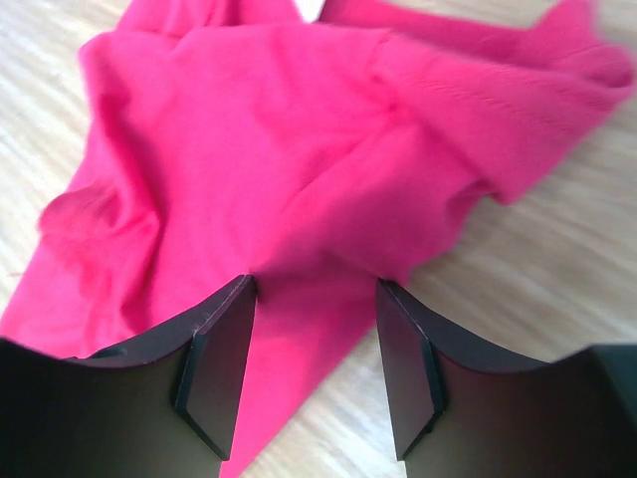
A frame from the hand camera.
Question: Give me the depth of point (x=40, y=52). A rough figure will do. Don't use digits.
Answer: Twenty-seven centimetres

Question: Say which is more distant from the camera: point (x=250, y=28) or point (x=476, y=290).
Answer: Point (x=250, y=28)

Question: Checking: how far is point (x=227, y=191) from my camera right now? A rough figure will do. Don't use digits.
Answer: Eighteen centimetres

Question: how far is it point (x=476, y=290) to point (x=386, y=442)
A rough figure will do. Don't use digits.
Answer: Seven centimetres

